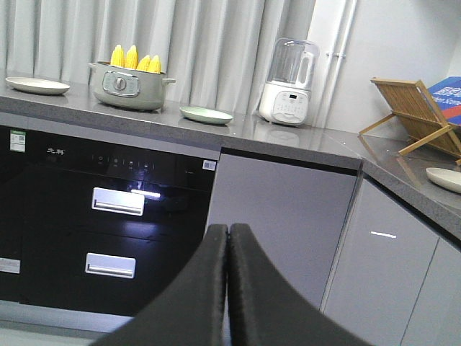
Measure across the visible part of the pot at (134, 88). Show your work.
Actual span ≈ 25.0 cm
Edges: (93, 81), (164, 94)
Apparent span = √((164 − 93)² + (94 − 81)²) = 72 px
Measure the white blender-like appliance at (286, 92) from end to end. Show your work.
Actual span ≈ 35.9 cm
Edges: (281, 123), (296, 40)
Apparent span = √((296 − 281)² + (123 − 40)²) = 84 px
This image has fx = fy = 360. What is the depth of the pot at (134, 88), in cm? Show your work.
Distance from the camera = focal length × actual span ÷ apparent span = 360 × 25.0 ÷ 72 = 125.0 cm
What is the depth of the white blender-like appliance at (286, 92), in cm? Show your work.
Distance from the camera = focal length × actual span ÷ apparent span = 360 × 35.9 ÷ 84 = 153.9 cm
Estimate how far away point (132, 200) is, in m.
1.160
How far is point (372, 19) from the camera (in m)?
1.649
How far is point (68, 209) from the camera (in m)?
1.166
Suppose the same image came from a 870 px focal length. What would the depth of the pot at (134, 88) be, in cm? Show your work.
Distance from the camera = focal length × actual span ÷ apparent span = 870 × 25.0 ÷ 72 = 302.1 cm
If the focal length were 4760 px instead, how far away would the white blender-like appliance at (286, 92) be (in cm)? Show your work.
Distance from the camera = focal length × actual span ÷ apparent span = 4760 × 35.9 ÷ 84 = 2034.3 cm
